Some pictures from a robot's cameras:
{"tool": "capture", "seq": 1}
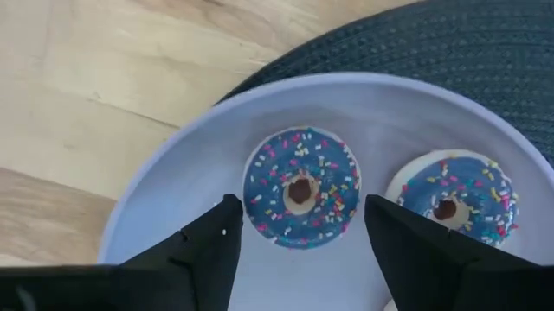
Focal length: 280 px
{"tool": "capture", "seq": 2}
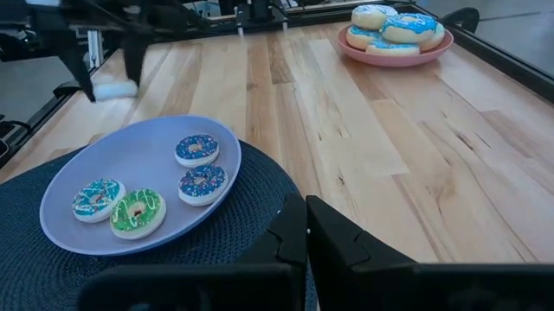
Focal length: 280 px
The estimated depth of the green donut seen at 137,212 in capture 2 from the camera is 25.3 cm.
